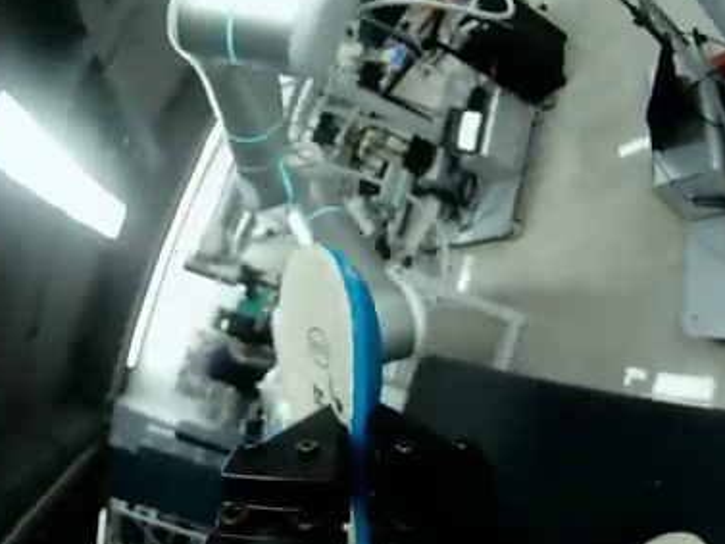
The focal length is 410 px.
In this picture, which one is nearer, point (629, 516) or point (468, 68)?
point (629, 516)

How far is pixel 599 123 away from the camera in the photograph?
144.9 cm

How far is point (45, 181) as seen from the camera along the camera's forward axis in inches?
59.12

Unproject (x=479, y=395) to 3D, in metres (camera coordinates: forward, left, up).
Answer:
(0.574, -0.175, -0.185)

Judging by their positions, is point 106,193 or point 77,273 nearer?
point 106,193

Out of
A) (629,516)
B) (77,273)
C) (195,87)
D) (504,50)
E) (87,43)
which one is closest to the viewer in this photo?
(629,516)

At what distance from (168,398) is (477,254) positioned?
4.336 metres

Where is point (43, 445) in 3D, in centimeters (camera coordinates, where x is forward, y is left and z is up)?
(314.7, 350.0, -194.2)

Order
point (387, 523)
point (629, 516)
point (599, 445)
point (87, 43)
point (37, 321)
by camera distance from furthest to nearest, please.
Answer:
point (37, 321)
point (87, 43)
point (599, 445)
point (629, 516)
point (387, 523)

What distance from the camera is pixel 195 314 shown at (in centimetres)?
471.7

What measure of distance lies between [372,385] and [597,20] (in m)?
2.331

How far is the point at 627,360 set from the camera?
102.6cm

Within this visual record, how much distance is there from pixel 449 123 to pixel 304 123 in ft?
2.296

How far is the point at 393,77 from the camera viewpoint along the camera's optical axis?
218.5cm

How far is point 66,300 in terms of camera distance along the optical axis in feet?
11.326

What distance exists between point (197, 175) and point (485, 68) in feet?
11.855

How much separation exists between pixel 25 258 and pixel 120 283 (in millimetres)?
1970

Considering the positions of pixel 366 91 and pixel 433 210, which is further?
pixel 433 210

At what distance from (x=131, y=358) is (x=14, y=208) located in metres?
2.822

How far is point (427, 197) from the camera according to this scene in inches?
117.68

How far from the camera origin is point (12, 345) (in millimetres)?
2562

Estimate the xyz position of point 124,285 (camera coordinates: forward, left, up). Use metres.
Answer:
(4.447, 2.960, -0.183)

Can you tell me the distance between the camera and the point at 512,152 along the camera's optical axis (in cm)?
181.4
